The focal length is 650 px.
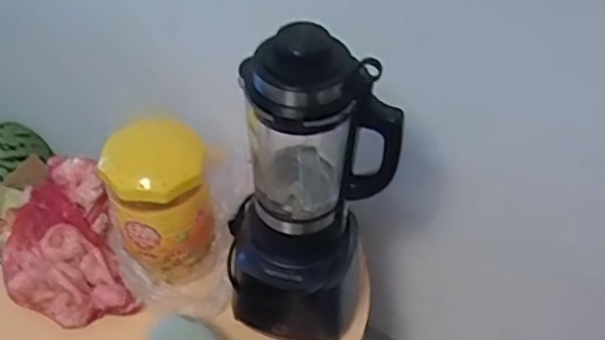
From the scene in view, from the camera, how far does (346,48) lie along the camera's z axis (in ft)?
2.310

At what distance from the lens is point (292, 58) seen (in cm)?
66.2

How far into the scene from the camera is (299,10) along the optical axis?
1.050 metres

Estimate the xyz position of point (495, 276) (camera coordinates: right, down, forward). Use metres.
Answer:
(0.376, 0.208, 1.262)

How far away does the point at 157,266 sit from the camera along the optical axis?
1004 millimetres

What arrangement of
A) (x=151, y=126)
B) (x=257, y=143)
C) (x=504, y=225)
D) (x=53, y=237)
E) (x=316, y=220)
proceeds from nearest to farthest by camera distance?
(x=257, y=143) → (x=316, y=220) → (x=151, y=126) → (x=53, y=237) → (x=504, y=225)

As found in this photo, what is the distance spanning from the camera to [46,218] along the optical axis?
103.9 centimetres

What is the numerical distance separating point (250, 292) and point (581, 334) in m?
0.647

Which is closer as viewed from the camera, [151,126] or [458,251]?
[151,126]

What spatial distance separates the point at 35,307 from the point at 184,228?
0.859 feet

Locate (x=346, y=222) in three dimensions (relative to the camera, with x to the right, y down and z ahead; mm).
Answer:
(60, 71, 880)

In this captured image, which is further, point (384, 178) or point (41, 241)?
point (41, 241)

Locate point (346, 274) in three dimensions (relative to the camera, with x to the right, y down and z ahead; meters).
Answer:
(0.064, 0.152, 0.941)

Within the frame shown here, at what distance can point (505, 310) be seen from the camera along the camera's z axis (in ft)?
4.299

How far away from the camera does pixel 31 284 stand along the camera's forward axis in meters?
0.973

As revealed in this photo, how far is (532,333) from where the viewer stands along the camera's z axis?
1.309 meters

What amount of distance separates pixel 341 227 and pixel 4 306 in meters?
0.516

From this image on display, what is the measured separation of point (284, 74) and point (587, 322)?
787 mm

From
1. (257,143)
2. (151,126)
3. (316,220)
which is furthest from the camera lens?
(151,126)

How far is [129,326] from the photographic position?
99.8 cm

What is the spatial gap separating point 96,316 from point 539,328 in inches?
33.56

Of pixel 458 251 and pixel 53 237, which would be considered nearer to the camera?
pixel 53 237

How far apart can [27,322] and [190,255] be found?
252 mm
